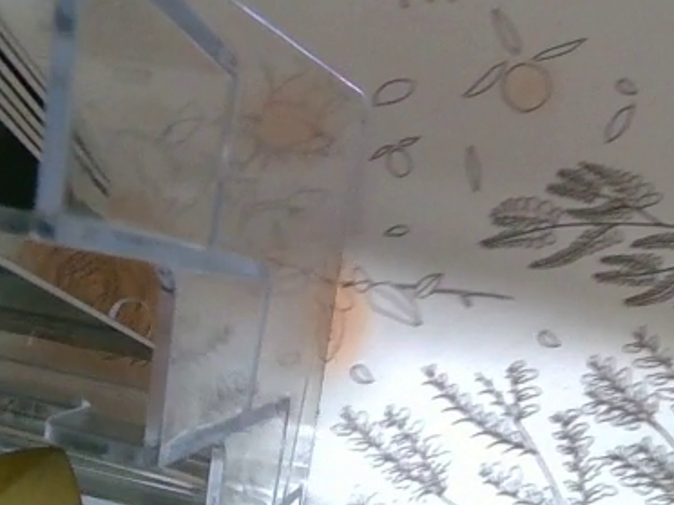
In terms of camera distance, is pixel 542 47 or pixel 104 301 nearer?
pixel 542 47

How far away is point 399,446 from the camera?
144 millimetres

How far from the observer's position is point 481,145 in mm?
135

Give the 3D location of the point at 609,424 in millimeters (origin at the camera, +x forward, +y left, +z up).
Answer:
(134, -52, -33)

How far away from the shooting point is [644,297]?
131 mm

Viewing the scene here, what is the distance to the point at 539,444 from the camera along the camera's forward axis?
13.8 centimetres

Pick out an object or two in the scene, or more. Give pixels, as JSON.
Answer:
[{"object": "clear tray", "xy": [163, 227]}]

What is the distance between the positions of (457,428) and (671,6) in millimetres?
91

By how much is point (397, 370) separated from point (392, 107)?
0.171ft

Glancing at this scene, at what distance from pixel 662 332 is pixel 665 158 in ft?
0.108

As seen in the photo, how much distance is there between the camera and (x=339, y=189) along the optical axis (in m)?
0.137

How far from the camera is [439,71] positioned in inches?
5.34

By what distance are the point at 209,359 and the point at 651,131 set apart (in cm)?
9.0

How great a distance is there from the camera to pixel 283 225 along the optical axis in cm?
11.3

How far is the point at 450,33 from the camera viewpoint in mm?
134

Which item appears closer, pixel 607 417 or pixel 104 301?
pixel 607 417

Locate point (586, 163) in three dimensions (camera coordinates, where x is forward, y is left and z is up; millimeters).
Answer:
(131, -47, 17)
